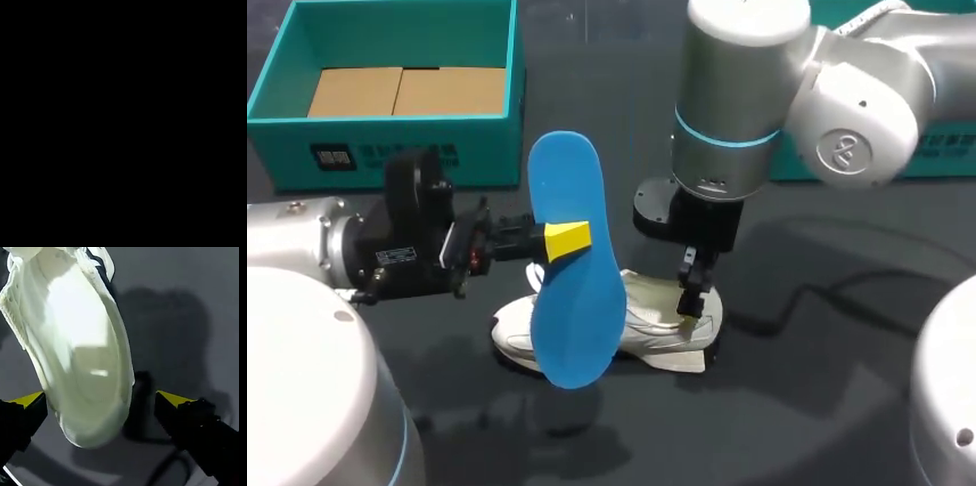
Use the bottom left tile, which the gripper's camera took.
Of point (131, 451) and point (168, 276), the more distant from the viewpoint is point (131, 451).
Of point (127, 465) and point (158, 262), the more distant from the viewpoint is point (127, 465).
The estimated depth of point (3, 271) from the camera is 0.163m.
Point (3, 271) and point (168, 276) sit about 0.275m from each other.
From the lens, point (220, 291) is about 0.182m away.
Point (182, 377) has a depth from the camera of 0.205m.
